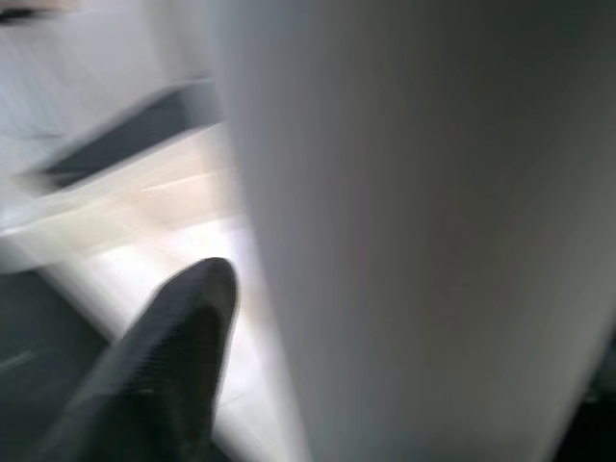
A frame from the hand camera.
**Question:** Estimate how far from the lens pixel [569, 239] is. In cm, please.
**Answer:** About 4.5 centimetres from the camera.

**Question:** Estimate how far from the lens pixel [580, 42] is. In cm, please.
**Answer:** About 3.3 centimetres from the camera.

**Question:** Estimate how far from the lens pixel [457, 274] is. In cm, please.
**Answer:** About 5.1 centimetres from the camera.

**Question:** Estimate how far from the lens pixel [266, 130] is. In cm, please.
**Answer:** About 4.3 centimetres from the camera.

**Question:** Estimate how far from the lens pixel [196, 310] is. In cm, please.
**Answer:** About 7.3 centimetres from the camera.

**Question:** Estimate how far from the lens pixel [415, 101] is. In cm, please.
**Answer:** About 4.1 centimetres from the camera.

